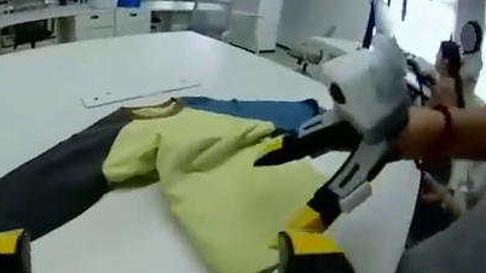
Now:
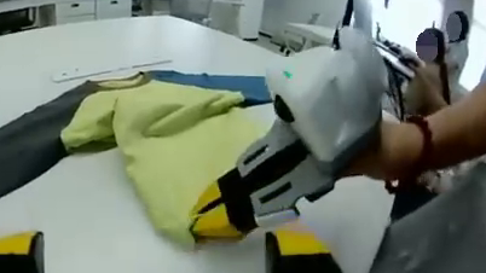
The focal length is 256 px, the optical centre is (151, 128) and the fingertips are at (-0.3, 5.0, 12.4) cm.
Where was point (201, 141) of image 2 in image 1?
[238, 175]
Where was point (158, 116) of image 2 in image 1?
[199, 150]
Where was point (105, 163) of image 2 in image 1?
[149, 200]
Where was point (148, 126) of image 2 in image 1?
[189, 160]
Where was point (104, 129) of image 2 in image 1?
[146, 164]
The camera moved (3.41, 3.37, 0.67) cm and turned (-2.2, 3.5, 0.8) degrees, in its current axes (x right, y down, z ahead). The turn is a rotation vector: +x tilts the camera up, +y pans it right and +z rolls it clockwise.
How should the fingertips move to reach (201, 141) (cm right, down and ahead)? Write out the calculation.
Same point in image 1: (238, 175)
Lens distortion: too large to triangulate
Depth by eye ≈ 34.3 cm
Right of the camera ≈ 6.8 cm
Down from the camera ≈ 1.9 cm
From the fingertips = (right, down, depth) − fingertips = (6.8, 1.9, 34.3) − (-0.3, 5.0, 12.4) = (7.1, -3.1, 21.9) cm
If I closed now, would that point be between the fingertips? no
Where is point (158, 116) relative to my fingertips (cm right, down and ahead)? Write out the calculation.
Same point in image 1: (199, 150)
Lens distortion: small
With the camera's turn undone = (199, 150) rotated by (2.2, -3.5, -0.8) degrees = (183, 139)
Parallax in x = 183 − 158 = 25 px
Pixels from centre = 183 − 151 = 32 px
Depth = (focal length × move right − pixels from centre × move ahead) / parallax = (256 × 3.41 − 32 × 0.67) / 25 = (872.96 − 21.44) / 25 = 851.52 / 25 = 34.1 cm
Right of the camera ≈ 1.1 cm
Down from the camera ≈ -1.5 cm
From the fingertips = (right, down, depth) − fingertips = (1.1, -1.5, 34.1) − (-0.3, 5.0, 12.4) = (1.4, -6.5, 21.7) cm
If I closed now, would that point be between the fingertips? no
